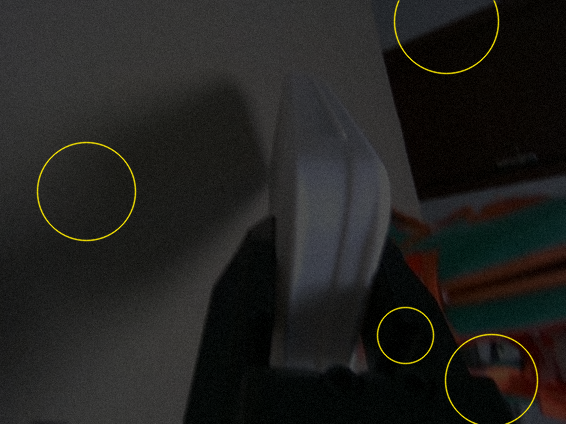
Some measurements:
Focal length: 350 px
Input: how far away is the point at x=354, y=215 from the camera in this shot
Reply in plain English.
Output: Estimated at 8.7 centimetres.
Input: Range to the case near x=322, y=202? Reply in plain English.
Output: I'd say 8.6 centimetres.
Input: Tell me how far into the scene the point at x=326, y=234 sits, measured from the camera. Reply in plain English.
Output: Roughly 8.8 centimetres from the viewpoint.
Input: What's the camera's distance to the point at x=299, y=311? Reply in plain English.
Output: Maybe 9.5 centimetres.
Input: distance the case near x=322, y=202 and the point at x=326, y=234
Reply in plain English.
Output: Approximately 0.8 centimetres.
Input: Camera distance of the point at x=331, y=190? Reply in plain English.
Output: Its depth is about 8.6 centimetres.
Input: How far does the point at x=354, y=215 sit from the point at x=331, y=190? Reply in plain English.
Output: That's roughly 0.8 centimetres.
